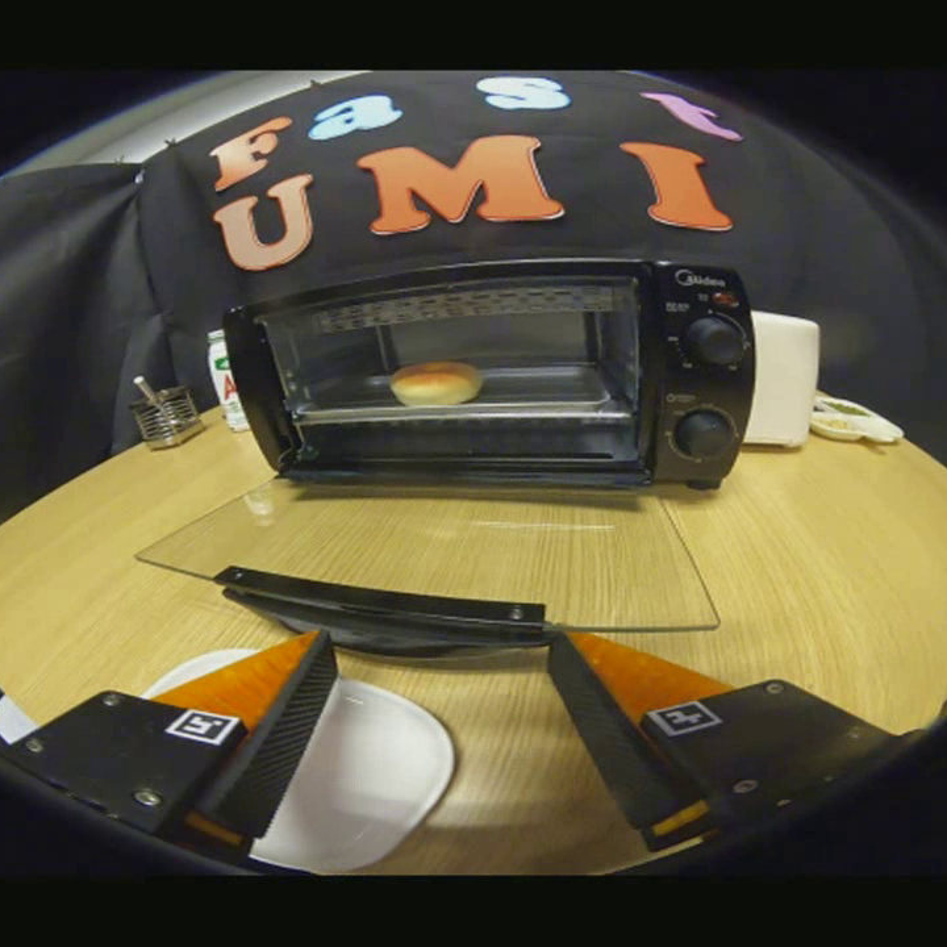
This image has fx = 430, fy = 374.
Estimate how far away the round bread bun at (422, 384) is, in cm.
31.8
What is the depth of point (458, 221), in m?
0.645
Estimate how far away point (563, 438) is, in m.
0.268
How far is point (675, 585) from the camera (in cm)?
19.2
